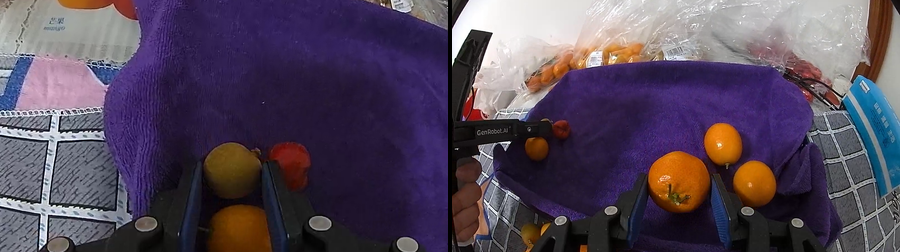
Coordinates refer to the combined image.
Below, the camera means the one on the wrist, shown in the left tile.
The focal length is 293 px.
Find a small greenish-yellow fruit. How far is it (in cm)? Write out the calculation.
Location: (231, 168)
Edges: (218, 195), (243, 146)
Apparent span = sqrt((243 - 218)^2 + (195 - 146)^2) = 55 px
Physical span: about 2.4 cm
Depth = focal length * physical span / apparent span = 293 * 2.4 / 55 = 12.8 cm
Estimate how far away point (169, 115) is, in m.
0.120
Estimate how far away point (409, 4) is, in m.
0.216
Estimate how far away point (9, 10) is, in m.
0.163
